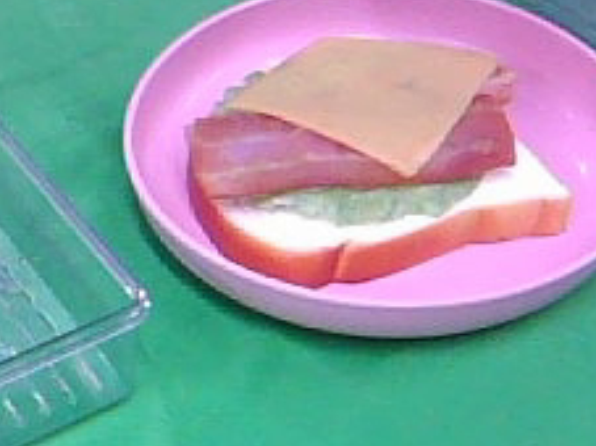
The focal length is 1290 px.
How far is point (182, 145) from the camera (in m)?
0.556
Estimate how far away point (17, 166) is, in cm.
50.2
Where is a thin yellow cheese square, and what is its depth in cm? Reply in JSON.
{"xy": [384, 98], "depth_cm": 53.4}
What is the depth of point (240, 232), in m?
0.503
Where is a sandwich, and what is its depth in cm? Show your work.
Location: (366, 158)
Endpoints: (193, 196), (509, 118)
Size in pixels = sqrt((509 - 193)^2 + (196 - 118)^2) = 325 px
Physical size: about 13.0 cm
Depth = focal length * physical size / size in pixels = 1290 * 13.0 / 325 = 51.6 cm
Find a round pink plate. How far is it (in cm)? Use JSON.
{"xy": [581, 114], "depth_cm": 54.9}
